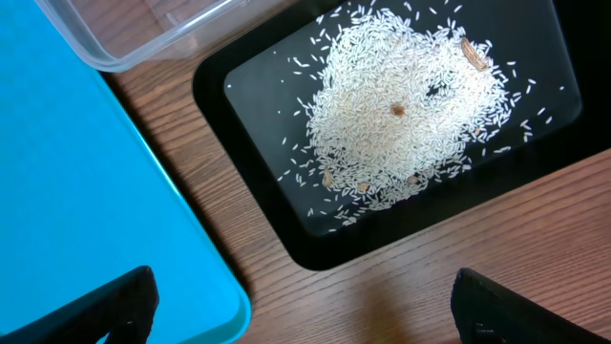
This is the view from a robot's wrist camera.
> Should the TCP slide left or right to align with the black tray at [321, 249]?
right
> If the hand keeps moving straight where it points, how far until the fingertips are level with the black tray at [321, 249], in centimetres?
15.8
